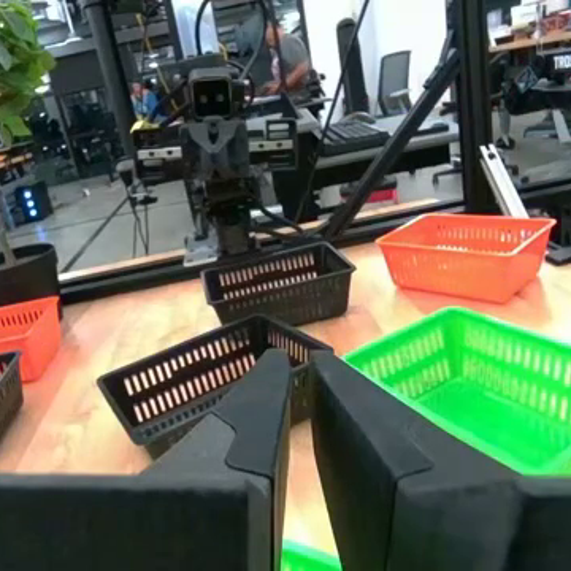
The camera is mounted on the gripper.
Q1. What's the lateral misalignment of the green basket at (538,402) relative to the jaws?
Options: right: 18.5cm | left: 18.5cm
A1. right: 18.5cm

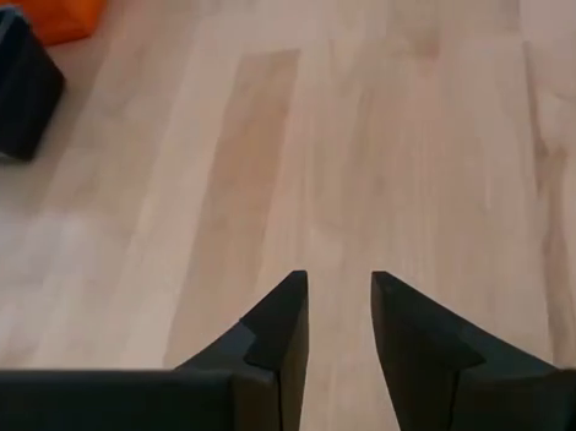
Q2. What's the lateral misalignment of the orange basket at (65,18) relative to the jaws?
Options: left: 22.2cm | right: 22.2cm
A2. left: 22.2cm

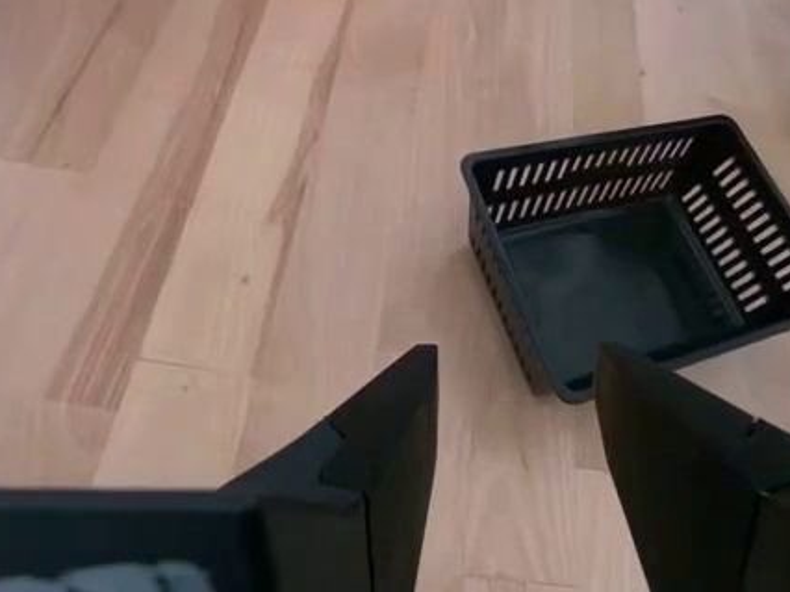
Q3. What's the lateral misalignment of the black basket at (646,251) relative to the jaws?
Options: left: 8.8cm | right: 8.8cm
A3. right: 8.8cm

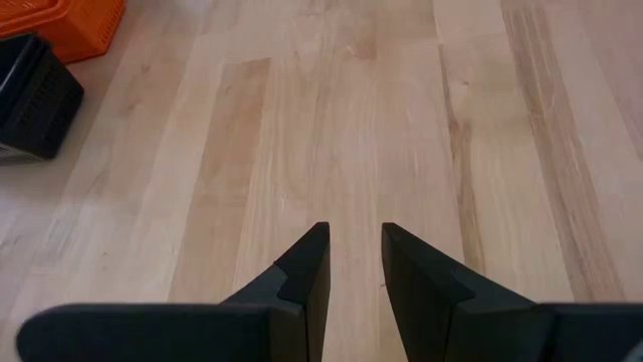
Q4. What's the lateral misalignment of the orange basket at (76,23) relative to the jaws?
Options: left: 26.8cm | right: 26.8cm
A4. left: 26.8cm

